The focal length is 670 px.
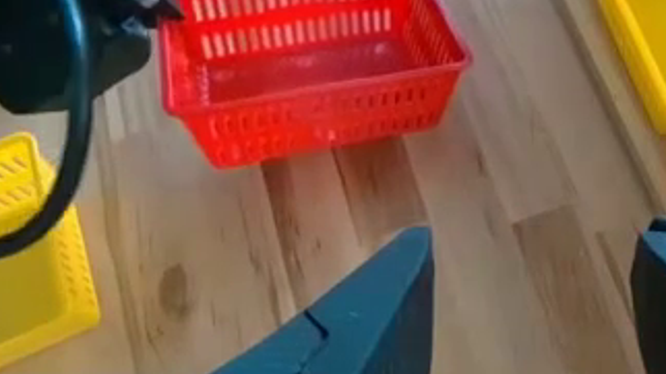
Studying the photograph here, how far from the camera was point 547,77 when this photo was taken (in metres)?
0.416

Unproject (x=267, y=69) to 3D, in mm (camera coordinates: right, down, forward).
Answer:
(-40, -77, 448)

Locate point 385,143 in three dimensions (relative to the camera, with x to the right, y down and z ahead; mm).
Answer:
(34, -28, 425)

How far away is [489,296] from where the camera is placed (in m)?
0.380

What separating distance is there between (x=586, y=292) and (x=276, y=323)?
178 mm

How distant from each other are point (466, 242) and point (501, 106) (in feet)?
0.302

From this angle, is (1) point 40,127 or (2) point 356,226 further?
(1) point 40,127

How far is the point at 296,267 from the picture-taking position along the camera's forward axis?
41.2cm

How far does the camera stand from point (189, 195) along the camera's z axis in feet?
1.453

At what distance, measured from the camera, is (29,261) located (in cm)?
44.6

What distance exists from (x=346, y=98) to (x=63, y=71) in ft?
0.569

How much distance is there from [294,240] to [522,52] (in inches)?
7.42

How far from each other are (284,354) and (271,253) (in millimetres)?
353

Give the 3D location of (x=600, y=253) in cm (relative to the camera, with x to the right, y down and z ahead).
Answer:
(15.5, 3.9, 37.3)

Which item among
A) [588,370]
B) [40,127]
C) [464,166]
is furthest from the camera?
[40,127]

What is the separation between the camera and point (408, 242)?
97mm

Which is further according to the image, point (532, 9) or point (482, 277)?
point (532, 9)

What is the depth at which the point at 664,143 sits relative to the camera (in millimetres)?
377

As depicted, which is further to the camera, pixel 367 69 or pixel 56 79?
pixel 367 69

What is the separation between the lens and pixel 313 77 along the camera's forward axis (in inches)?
17.38

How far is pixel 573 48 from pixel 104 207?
315 millimetres

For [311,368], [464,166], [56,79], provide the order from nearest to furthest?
[311,368]
[56,79]
[464,166]

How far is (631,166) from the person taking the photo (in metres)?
0.384
